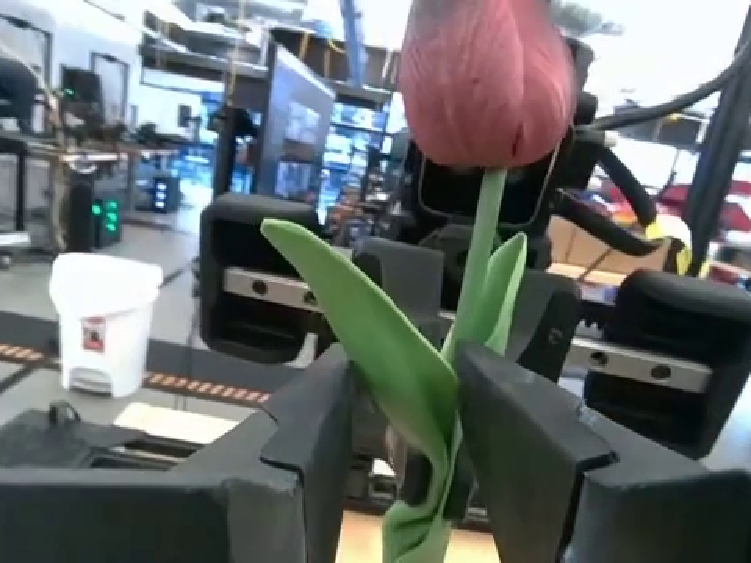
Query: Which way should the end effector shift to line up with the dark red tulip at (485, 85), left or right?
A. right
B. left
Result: A
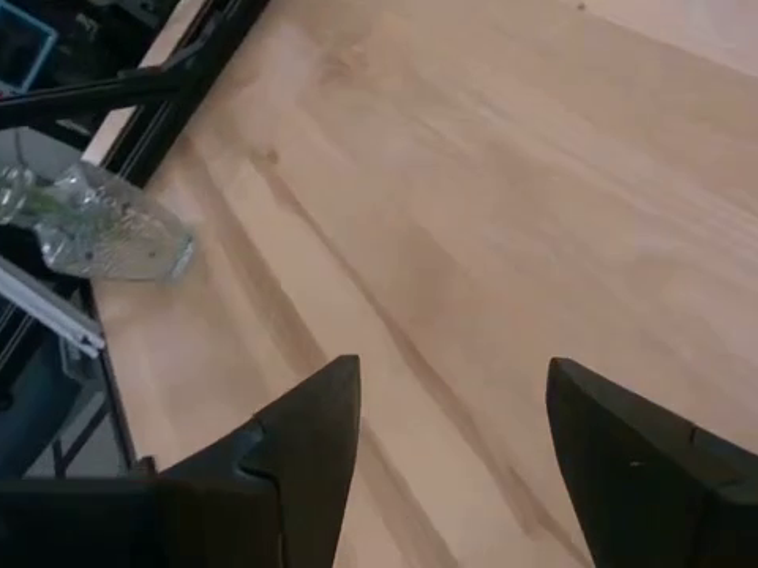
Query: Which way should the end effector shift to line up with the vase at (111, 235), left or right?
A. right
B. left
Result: B
